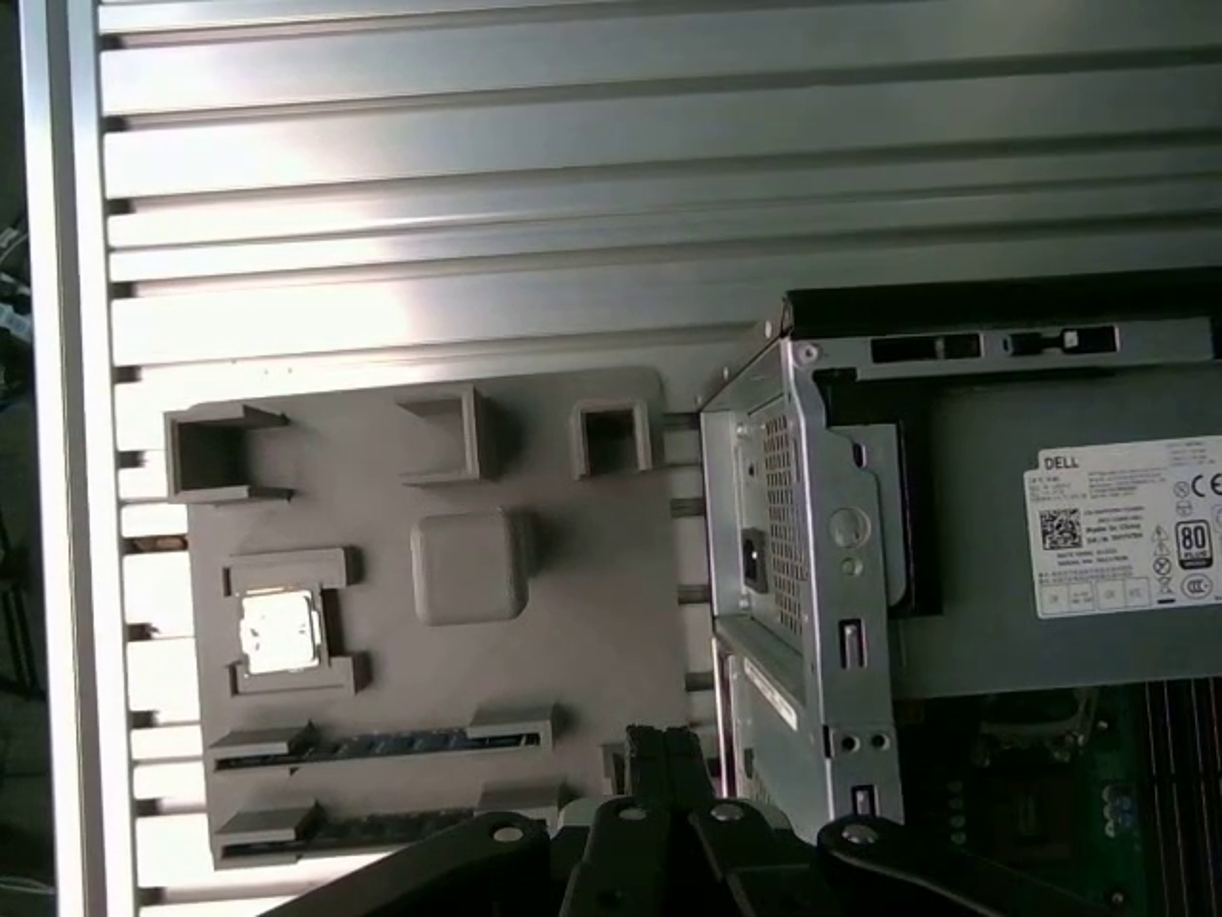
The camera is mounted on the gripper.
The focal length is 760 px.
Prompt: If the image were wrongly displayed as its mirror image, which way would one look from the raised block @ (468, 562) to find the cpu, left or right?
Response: Right

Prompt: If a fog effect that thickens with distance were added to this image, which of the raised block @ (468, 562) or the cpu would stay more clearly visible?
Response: The raised block

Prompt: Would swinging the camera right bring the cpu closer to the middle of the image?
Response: No

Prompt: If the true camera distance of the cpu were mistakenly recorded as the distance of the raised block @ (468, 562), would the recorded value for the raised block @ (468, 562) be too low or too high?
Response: Too high

